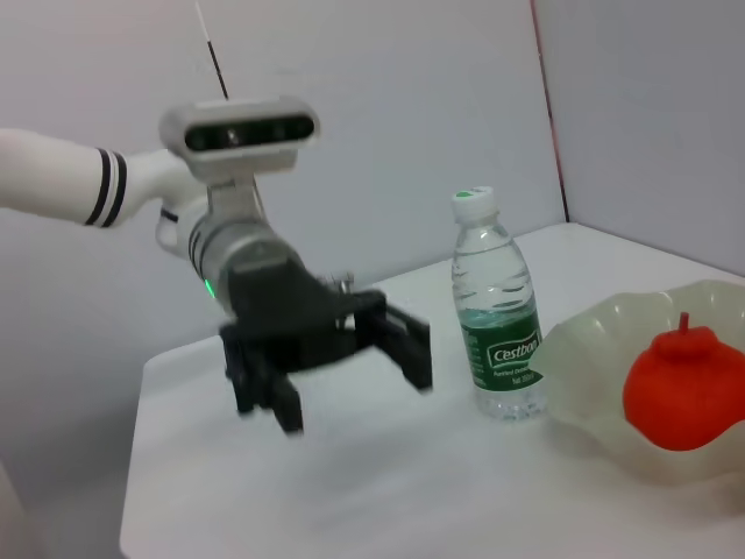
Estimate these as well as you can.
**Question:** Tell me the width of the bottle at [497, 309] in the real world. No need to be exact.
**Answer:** 6 cm, roughly.

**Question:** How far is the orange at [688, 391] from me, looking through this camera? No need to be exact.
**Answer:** 44 cm from the camera.

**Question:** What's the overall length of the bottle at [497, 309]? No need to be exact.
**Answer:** That's around 19 cm.

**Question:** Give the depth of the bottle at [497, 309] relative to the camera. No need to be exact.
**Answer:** Close to 52 cm.

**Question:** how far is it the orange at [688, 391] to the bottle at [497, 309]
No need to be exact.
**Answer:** Around 14 cm.

